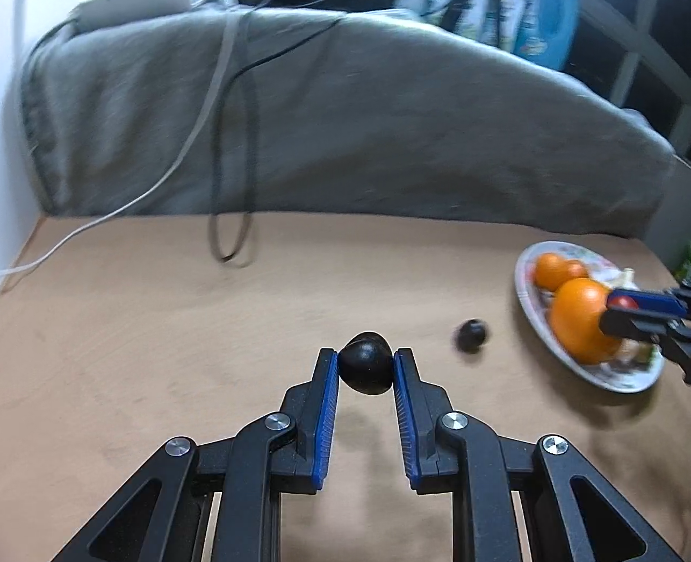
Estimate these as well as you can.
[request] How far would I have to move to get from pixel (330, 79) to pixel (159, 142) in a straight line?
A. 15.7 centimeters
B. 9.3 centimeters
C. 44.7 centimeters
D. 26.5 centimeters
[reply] A.
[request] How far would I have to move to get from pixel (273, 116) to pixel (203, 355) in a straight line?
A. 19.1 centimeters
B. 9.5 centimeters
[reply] A.
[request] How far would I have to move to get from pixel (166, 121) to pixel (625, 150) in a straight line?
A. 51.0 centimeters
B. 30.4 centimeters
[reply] A.
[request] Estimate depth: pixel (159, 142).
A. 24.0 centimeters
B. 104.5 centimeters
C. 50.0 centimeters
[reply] A.
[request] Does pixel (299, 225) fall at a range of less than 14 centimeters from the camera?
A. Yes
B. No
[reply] B.
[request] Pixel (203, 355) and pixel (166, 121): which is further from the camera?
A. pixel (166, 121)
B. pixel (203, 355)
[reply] A.
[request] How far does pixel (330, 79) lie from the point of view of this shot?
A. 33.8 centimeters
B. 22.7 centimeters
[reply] B.
